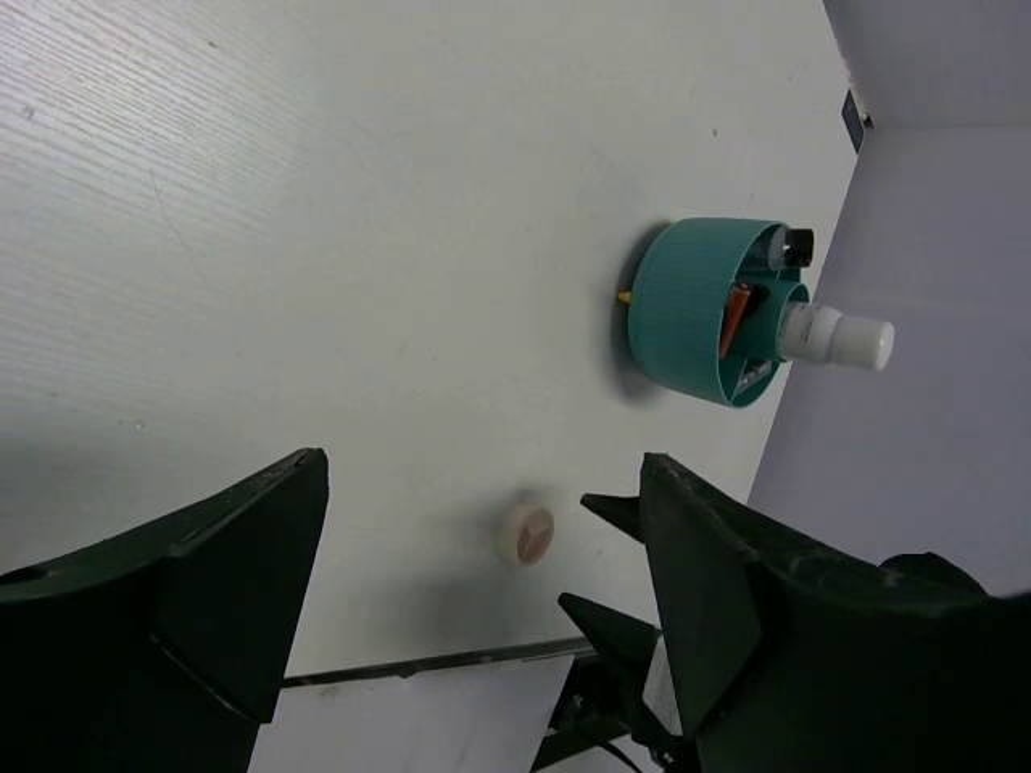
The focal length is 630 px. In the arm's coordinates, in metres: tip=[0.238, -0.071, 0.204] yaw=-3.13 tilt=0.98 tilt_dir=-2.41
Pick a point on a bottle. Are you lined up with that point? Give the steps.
Bottle: at (817, 334)
Going straight down, the gripper lands at: (164, 343)
Offset right in the image: about 0.378 m
Offset up in the image: about -0.034 m
Image right, in the arm's axes = (cos(yaw), sin(yaw)) = (cos(-3.13), sin(-3.13)) = (-1.000, -0.012)
Image up, in the arm's axes = (-sin(yaw), cos(yaw)) = (0.012, -1.000)
Move = offset right * image right + offset up * image up = 0.378 * (-1.000, -0.012) + (-0.034) * (0.012, -1.000) = (-0.378, 0.029) m
Target = tip + move = (0.238, -0.071) + (-0.378, 0.029) = (-0.140, -0.042) m
Length of the move = sqrt((-0.378)^2 + 0.029^2) = 0.379 m
Lined up (within 0.02 m)? 0.379 >= 0.02, so no
